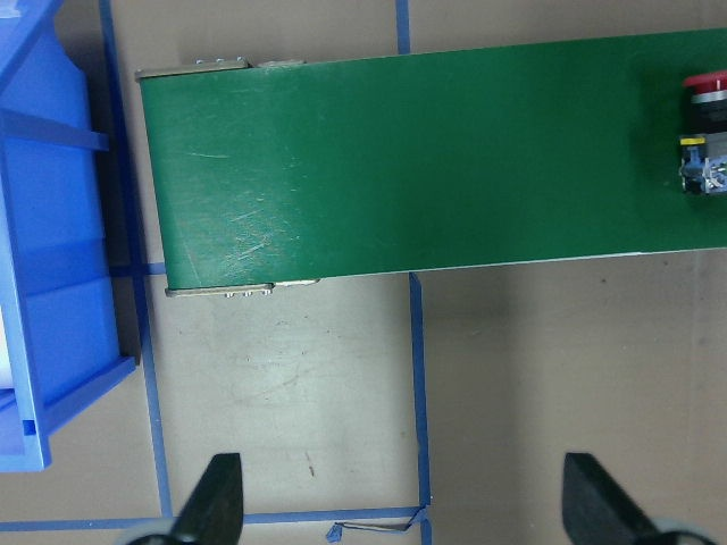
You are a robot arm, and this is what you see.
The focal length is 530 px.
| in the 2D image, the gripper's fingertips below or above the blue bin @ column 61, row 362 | Below |
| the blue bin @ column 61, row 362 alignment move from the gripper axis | Left by 23.2 cm / down by 3.0 cm |
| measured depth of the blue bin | 37.6 cm |
